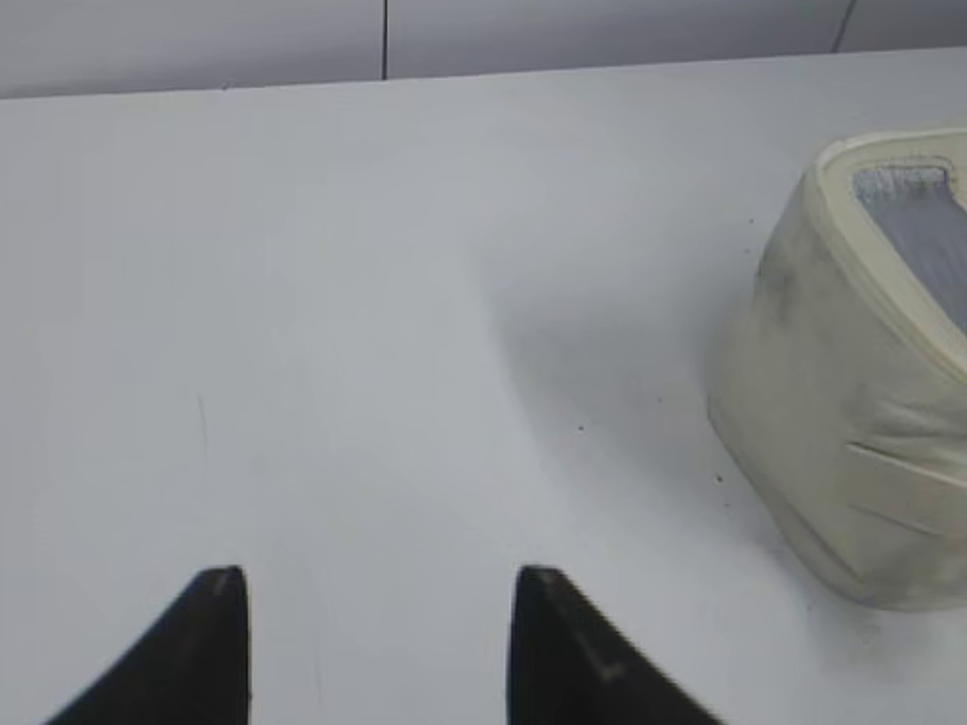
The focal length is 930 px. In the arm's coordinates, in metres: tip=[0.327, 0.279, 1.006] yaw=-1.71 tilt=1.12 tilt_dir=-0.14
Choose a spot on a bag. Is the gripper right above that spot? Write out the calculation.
Bag: pixel (863, 393)
Where the gripper would land: below the picture
Error right in the picture ≈ 0.176 m
Error up in the picture ≈ 0.173 m
Picture right, in the arm's axes = (cos(yaw), sin(yaw)) = (cos(-1.71), sin(-1.71)) = (-0.139, -0.990)
Picture up, in the arm's axes = (-sin(yaw), cos(yaw)) = (0.990, -0.139)
Move = error right * picture right + error up * picture up = 0.176 * (-0.139, -0.990) + 0.173 * (0.990, -0.139) = (0.147, -0.198) m
Target = tip + move = (0.327, 0.279) + (0.147, -0.198) = (0.474, 0.081) m
Length of the move = sqrt(0.147^2 + (-0.198)^2) = 0.247 m
Lined up (within 0.02 m)? 0.247 >= 0.02, so no
